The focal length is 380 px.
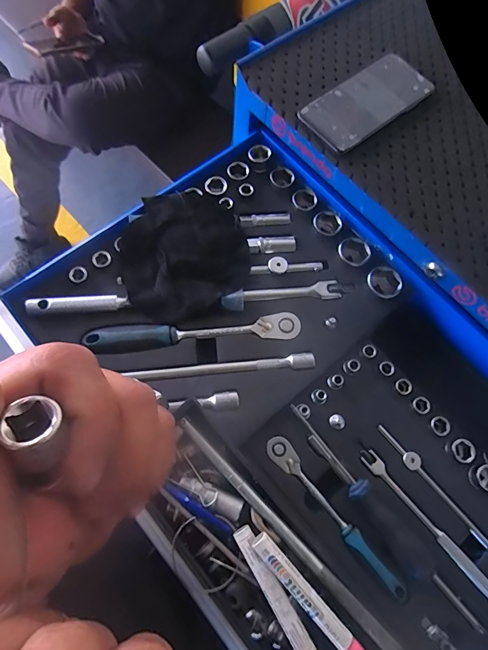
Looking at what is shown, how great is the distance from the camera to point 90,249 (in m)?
0.45

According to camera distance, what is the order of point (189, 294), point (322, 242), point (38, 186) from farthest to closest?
point (38, 186) → point (322, 242) → point (189, 294)

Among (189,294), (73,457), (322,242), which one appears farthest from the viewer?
(322,242)

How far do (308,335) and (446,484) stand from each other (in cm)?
21.1

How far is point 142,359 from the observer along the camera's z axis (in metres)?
0.42

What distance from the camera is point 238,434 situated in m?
0.39

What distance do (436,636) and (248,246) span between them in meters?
0.44

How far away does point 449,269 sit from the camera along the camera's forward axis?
1.297ft

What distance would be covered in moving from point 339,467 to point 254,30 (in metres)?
0.58

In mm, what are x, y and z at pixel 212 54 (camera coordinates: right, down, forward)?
(-42, -362, 510)

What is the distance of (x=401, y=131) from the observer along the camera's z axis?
1.438 feet

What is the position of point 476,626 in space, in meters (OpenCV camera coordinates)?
(0.220, 0.285, 0.361)

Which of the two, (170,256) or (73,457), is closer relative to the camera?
(73,457)

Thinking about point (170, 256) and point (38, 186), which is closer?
point (170, 256)

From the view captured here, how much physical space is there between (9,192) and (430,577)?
5.785ft

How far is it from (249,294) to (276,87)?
246 millimetres

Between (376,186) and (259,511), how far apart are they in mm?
349

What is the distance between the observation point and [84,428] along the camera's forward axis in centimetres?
12.1

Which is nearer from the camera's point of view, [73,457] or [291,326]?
[73,457]

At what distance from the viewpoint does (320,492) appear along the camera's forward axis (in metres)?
0.39

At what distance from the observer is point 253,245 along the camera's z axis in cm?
47.2

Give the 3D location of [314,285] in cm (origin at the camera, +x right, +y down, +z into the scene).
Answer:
(8.6, -4.8, 46.2)

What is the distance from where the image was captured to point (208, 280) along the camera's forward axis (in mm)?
438
